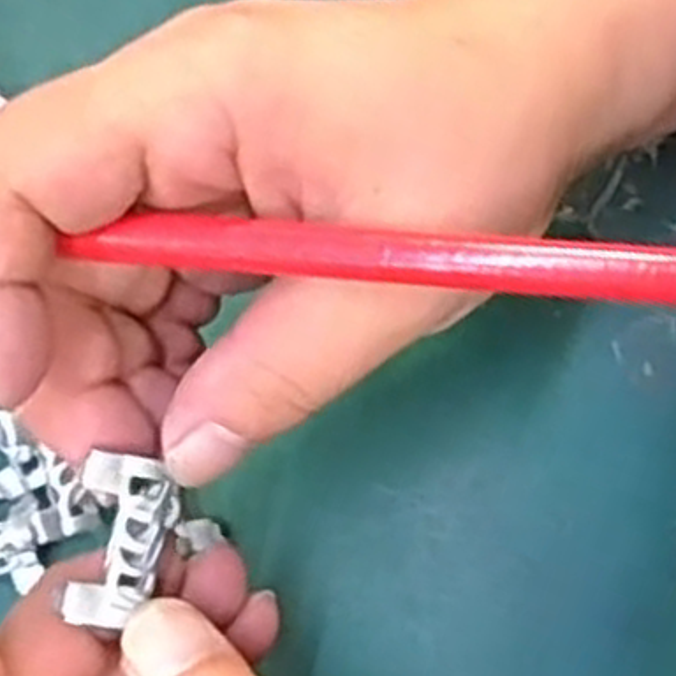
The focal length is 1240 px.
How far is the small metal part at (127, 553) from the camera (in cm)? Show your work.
Edges: (137, 456), (110, 635)
Actual size ≈ 3.2 cm
Apparent size = √((137 - 110)² + (635 - 456)²) = 181 px
Depth = focal length · actual size / apparent size = 1240 · 3.2 / 181 = 21.9 cm
